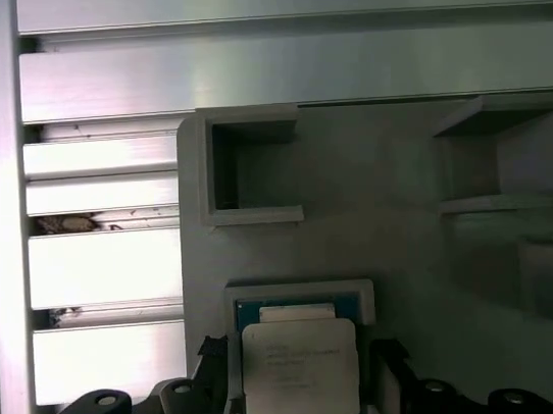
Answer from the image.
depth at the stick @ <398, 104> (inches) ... can't see any stick
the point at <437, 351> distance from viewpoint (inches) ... 7
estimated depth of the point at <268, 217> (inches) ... 5
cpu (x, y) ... <299, 370>
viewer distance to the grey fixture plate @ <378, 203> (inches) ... 7
